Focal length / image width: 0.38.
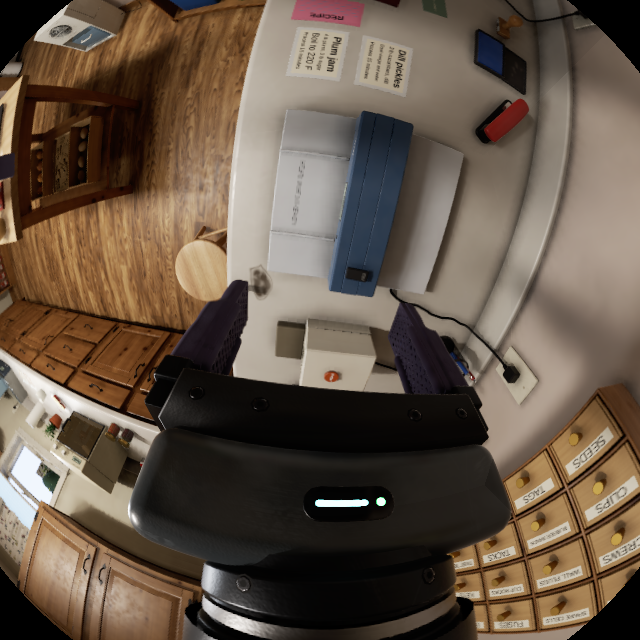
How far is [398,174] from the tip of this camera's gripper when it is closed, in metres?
0.281

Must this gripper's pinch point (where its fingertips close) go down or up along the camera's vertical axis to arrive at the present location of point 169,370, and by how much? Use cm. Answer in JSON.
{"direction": "down", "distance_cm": 2.3}

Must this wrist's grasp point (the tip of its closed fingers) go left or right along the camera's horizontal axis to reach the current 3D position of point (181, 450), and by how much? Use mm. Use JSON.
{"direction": "left", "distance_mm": 32}

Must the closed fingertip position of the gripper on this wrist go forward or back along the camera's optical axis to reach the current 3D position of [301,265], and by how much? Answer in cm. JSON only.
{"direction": "forward", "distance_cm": 28.8}

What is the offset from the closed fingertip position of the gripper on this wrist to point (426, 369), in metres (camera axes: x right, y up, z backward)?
(0.046, -0.029, 0.052)

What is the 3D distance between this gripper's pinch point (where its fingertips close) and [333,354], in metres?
0.307

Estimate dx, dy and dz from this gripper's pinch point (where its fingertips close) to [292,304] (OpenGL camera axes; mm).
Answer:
(-61, 27, -366)

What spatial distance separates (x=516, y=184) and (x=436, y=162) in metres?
0.230

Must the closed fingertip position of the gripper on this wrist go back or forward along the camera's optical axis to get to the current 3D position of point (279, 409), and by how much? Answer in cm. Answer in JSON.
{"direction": "back", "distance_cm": 9.5}

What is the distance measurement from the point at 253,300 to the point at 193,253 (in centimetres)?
60.9

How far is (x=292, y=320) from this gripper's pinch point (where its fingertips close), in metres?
0.393

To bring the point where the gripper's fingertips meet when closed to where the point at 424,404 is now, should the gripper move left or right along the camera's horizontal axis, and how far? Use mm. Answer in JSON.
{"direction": "right", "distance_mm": 30}

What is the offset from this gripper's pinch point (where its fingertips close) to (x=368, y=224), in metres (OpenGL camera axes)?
(0.072, 0.139, -0.194)

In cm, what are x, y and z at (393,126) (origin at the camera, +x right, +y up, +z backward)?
(10.6, 28.0, -26.3)

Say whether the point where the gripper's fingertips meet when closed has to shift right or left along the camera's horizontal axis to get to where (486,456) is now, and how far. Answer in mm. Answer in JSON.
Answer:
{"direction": "right", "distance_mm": 45}

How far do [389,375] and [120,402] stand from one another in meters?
1.349

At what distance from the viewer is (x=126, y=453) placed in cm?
106.3

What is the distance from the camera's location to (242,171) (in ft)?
1.210

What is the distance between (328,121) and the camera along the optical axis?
301mm

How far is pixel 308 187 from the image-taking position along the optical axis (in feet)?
1.195
